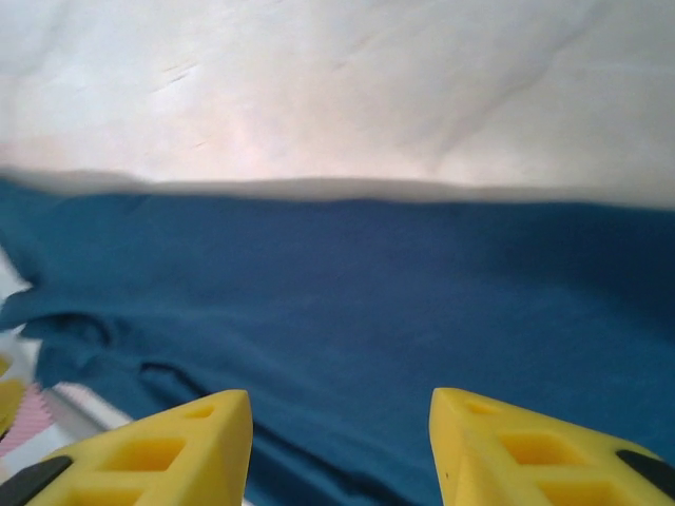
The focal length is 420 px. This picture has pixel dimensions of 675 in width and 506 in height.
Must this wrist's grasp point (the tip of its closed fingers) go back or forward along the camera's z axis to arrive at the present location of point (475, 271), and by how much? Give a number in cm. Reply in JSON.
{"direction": "forward", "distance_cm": 2.6}

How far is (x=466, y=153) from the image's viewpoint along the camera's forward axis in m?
0.110

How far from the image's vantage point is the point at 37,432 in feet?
2.141

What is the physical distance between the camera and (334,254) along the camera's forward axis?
5.71 inches

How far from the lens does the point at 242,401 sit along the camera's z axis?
8.5cm

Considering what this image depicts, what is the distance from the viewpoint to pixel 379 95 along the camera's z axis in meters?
0.119

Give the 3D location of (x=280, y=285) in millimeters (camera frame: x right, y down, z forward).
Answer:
(-21, 12, 167)

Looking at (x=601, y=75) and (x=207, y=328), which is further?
(x=207, y=328)

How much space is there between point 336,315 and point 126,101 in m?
0.144

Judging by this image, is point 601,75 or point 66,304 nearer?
point 601,75

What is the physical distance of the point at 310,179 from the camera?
146mm

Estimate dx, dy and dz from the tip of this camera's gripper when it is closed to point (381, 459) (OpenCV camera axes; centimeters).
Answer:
(1.9, 5.3, 8.4)

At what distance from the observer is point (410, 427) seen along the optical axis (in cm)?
15.4

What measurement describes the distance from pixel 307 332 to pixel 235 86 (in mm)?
97

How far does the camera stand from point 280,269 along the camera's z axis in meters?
0.164

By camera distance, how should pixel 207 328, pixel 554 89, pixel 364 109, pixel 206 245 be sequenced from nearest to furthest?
1. pixel 554 89
2. pixel 364 109
3. pixel 206 245
4. pixel 207 328

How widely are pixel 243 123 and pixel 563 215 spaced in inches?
4.43

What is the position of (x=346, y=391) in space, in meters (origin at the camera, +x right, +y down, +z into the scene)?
(0.006, 0.055, 0.167)

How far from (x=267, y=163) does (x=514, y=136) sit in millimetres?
88

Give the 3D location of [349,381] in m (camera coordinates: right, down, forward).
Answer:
(0.007, 0.050, 0.164)

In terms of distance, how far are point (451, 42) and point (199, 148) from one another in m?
0.114

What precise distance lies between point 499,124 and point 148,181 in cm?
17.4

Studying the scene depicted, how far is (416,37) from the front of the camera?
10.7 centimetres

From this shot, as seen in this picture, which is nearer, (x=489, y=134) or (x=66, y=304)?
(x=489, y=134)

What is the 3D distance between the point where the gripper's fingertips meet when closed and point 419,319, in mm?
52

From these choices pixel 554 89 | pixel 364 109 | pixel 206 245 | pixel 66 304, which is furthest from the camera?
pixel 66 304

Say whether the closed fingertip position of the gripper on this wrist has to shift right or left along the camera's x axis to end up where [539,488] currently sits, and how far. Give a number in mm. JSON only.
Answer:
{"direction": "right", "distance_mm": 27}
